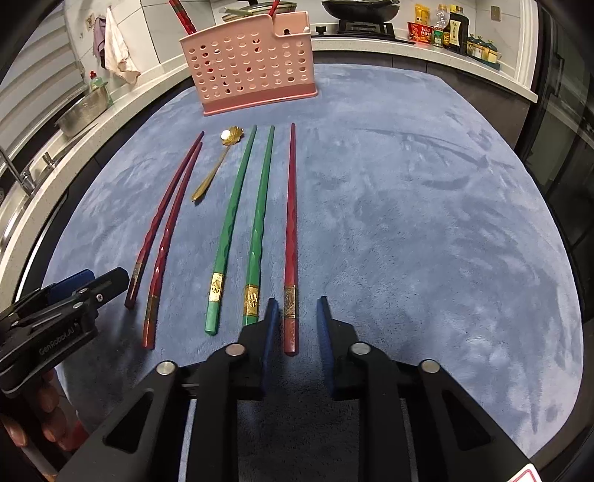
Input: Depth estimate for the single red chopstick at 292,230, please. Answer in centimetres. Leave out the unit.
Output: 16.0
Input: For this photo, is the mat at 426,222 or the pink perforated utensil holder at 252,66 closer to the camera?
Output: mat
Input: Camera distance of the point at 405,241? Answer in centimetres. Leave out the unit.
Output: 14.5
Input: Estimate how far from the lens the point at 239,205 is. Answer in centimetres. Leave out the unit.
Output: 18.2
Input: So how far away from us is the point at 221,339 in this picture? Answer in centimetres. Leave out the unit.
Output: 12.6
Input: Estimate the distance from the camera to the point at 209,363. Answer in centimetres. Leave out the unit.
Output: 6.7
